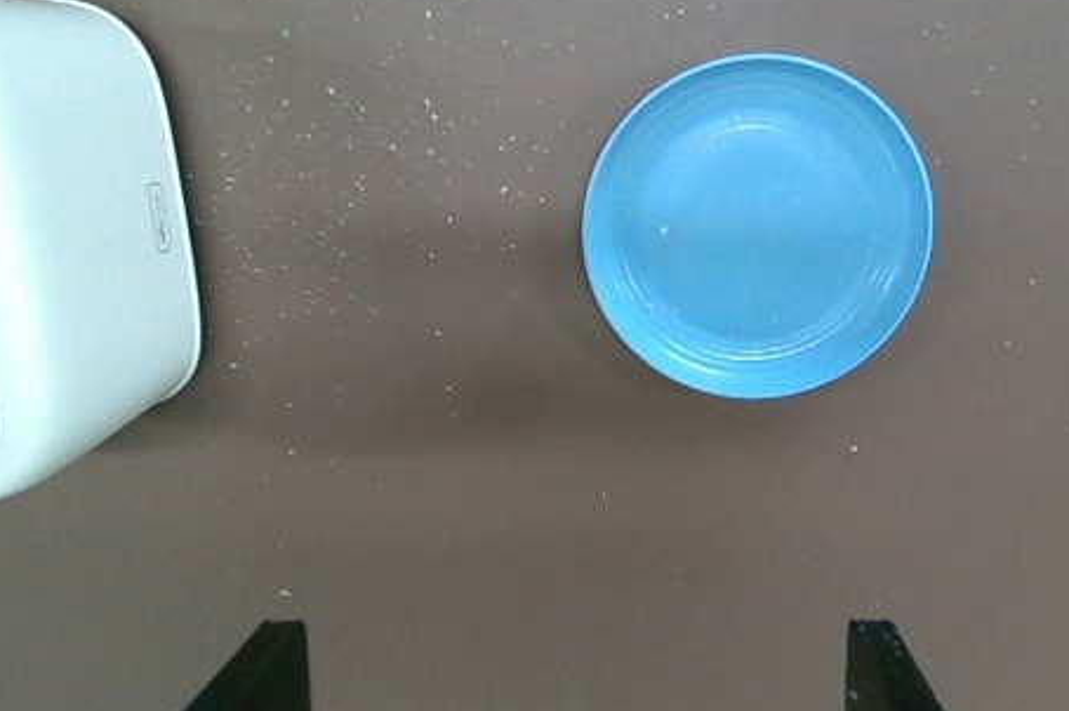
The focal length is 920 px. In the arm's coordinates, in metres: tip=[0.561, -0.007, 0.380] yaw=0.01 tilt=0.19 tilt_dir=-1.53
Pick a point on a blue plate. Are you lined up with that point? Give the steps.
Blue plate: pixel (759, 208)
Spot straight below the gripper: (615, 222)
Offset right in the image: about 0.083 m
Offset up in the image: about 0.005 m
Image right, in the arm's axes = (cos(yaw), sin(yaw)) = (cos(0.01), sin(0.01)) = (1.000, 0.010)
Image up, in the arm's axes = (-sin(yaw), cos(yaw)) = (-0.010, 1.000)
Move = offset right * image right + offset up * image up = 0.083 * (1.000, 0.010) + 0.005 * (-0.010, 1.000) = (0.083, 0.006) m
Target = tip + move = (0.561, -0.007) + (0.083, 0.006) = (0.644, -0.001) m
Distance to move = sqrt(0.083^2 + 0.006^2) = 0.083 m
Lined up (within 0.02 m)? 0.083 >= 0.02, so no
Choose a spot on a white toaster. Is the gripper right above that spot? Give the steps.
White toaster: pixel (36, 290)
Spot straight below the gripper: (615, 222)
Offset right in the image: about -0.245 m
Offset up in the image: about 0.005 m (measured in the arm's xy plane; from this camera angle, the point appears below the landing spot)
Image right, in the arm's axes = (cos(yaw), sin(yaw)) = (cos(0.01), sin(0.01)) = (1.000, 0.010)
Image up, in the arm's axes = (-sin(yaw), cos(yaw)) = (-0.010, 1.000)
Move = offset right * image right + offset up * image up = -0.245 * (1.000, 0.010) + 0.005 * (-0.010, 1.000) = (-0.245, 0.003) m
Target = tip + move = (0.561, -0.007) + (-0.245, 0.003) = (0.316, -0.004) m
Distance to move = sqrt((-0.245)^2 + 0.003^2) = 0.245 m
Lined up (within 0.02 m)? 0.245 >= 0.02, so no
